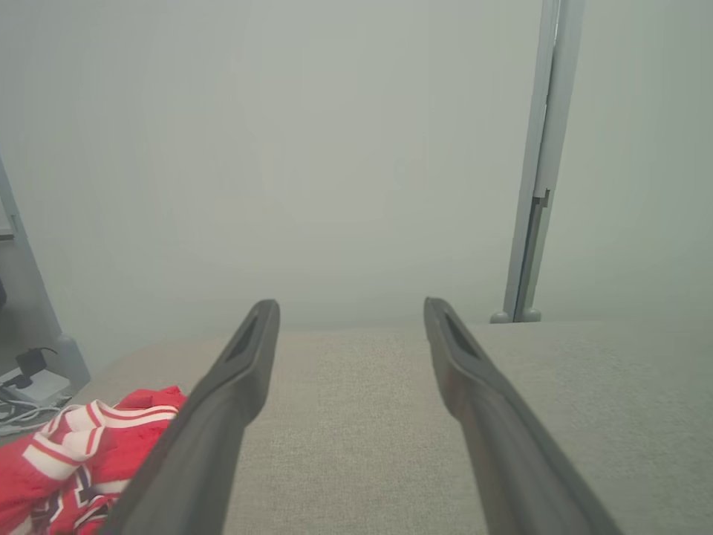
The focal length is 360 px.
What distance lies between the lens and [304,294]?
2.522 feet

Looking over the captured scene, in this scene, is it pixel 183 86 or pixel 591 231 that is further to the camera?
pixel 591 231

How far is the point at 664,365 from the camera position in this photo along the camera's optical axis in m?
0.388

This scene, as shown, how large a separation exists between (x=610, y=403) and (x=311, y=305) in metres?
0.560

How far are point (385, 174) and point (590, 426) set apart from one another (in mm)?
520

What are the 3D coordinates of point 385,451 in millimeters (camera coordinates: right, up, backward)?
(23, -152, -294)

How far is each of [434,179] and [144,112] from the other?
1.736ft

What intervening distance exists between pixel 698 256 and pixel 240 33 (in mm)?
1021

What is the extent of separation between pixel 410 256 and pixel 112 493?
0.612 m

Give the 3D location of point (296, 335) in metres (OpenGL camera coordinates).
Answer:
(-0.084, -0.096, -0.508)

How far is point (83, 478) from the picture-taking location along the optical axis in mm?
227

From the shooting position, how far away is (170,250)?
2.362ft

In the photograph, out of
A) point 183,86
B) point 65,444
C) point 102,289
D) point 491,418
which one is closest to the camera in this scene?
point 491,418

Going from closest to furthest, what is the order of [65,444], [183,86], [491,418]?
[491,418] < [65,444] < [183,86]

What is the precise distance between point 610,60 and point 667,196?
0.301 m

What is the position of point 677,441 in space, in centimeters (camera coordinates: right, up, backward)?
(26.8, -14.5, -28.6)

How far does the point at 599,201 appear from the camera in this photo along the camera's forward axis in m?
0.735

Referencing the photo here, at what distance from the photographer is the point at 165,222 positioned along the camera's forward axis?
700 mm

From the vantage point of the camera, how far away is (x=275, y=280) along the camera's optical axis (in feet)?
2.474

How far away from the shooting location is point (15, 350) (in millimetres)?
1247

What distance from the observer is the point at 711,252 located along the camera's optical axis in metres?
0.771

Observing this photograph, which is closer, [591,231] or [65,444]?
[65,444]
